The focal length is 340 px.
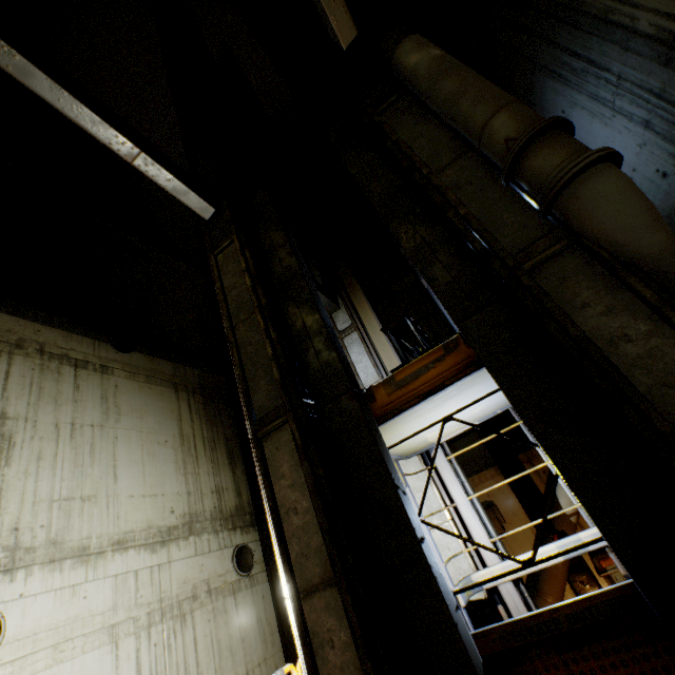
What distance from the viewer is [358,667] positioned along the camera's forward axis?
253 centimetres

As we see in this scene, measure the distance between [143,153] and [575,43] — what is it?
5.93m

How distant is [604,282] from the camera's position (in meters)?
2.53

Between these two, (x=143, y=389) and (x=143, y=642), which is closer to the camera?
(x=143, y=642)

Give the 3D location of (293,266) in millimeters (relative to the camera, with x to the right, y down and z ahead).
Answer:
(-616, -1001, 4746)

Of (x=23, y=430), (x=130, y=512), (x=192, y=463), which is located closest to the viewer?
(x=23, y=430)

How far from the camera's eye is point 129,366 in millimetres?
10117

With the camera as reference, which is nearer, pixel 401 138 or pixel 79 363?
pixel 401 138

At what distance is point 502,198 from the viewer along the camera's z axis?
316 centimetres

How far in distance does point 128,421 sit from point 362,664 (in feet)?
29.0

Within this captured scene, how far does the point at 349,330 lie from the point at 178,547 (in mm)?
6843

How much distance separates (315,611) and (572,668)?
6.27 feet

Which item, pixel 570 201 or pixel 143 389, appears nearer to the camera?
pixel 570 201

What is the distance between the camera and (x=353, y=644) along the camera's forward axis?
259 cm

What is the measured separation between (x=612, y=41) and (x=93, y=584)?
1188cm

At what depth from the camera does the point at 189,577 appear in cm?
816

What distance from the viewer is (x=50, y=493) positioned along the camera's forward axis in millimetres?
6848

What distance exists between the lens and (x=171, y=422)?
10250 millimetres

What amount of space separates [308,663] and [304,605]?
36 centimetres

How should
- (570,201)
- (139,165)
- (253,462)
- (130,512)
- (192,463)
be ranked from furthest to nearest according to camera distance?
(253,462)
(192,463)
(130,512)
(139,165)
(570,201)

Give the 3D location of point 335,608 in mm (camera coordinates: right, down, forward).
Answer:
(-13, 2196, 2740)

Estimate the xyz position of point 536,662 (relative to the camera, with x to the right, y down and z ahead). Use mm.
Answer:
(1492, 2442, 2533)

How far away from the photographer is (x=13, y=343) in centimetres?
784
